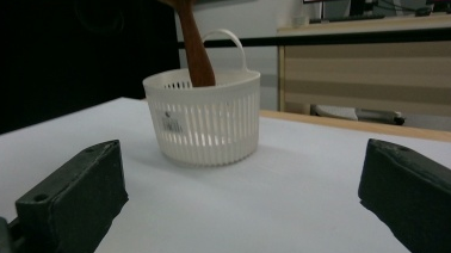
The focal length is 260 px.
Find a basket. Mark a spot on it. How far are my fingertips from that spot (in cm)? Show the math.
Where the fingertips would meet: pixel (239, 148), depth: about 11.2 cm
Basket: pixel (204, 117), depth: about 29.3 cm
Ahead = object depth - fingertip depth = 29.3 - 11.2 = 18.1 cm
Right of the fingertips: about -2.5 cm
Down from the fingertips: about -2.4 cm
Total distance = sqrt(ahead^2 + right^2 + down^2) = sqrt(18.1^2 + (-2.5)^2 + (-2.4)^2) = 18.4 cm
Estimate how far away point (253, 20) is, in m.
1.425
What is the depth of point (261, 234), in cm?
21.5
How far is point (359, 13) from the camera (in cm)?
158.2
